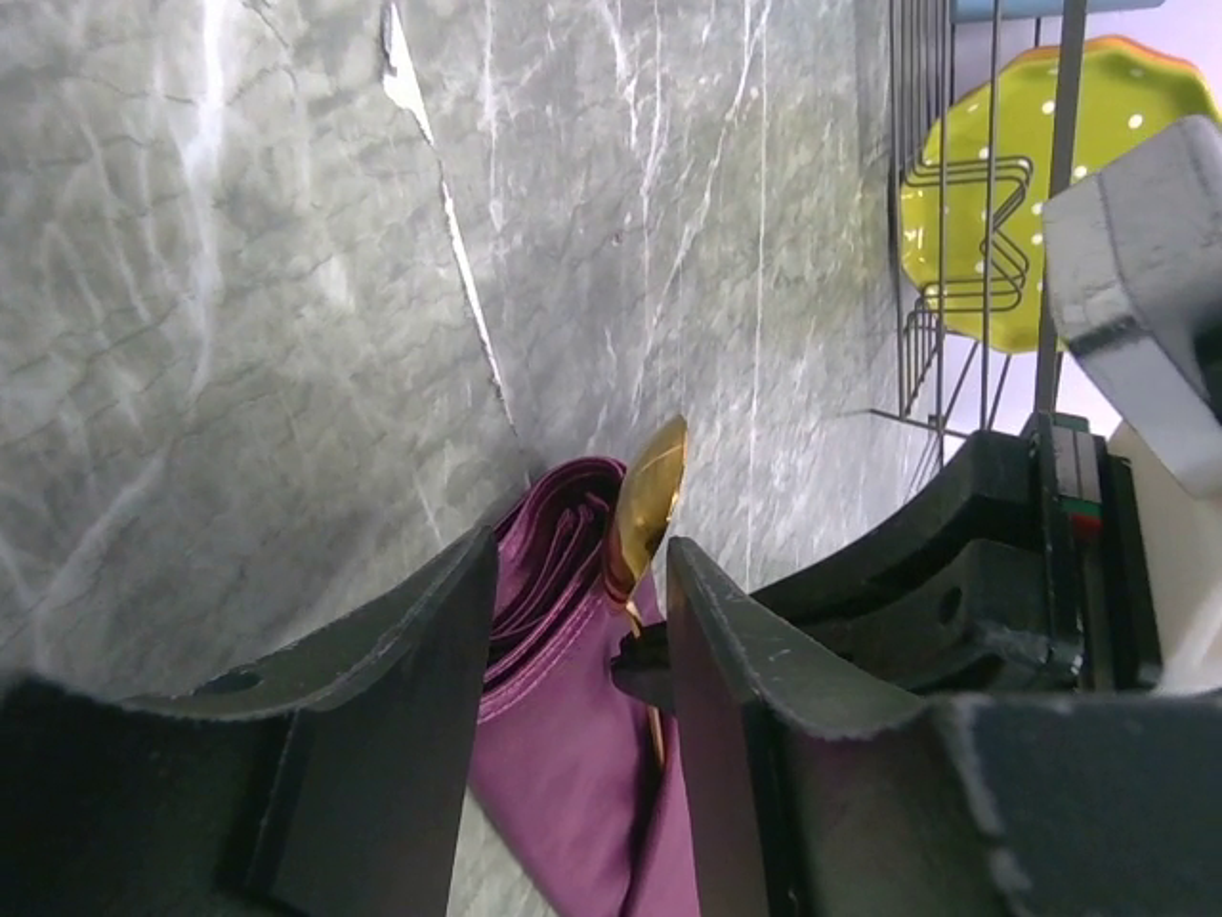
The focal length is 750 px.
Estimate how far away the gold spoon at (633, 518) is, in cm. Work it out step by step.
Real span: about 1.1 cm
Endpoints: (615, 514), (667, 528)
Span in the image = sqrt((667 - 615)^2 + (528 - 514)^2) = 54 px
Distance from the camera = focal length * real span / span in the image = 750 * 1.1 / 54 = 15.3 cm
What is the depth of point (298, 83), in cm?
13.9
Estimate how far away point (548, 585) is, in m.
0.193
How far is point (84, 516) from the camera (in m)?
0.116
